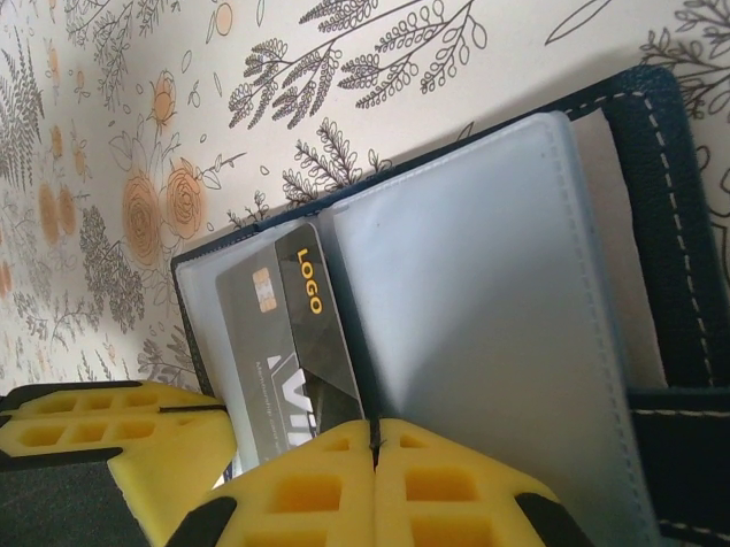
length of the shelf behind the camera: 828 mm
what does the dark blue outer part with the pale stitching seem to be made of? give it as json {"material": "leather or faux leather"}
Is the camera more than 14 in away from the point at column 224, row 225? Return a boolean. False
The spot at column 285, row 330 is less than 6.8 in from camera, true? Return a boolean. True
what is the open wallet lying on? it's lying on a surface with a floral pattern.
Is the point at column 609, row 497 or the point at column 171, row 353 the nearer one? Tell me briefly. The point at column 609, row 497, it seems.
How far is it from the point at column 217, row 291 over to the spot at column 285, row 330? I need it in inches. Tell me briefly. My estimate is 1.4 in.
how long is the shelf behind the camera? 828 mm
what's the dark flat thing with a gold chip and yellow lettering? a membership card
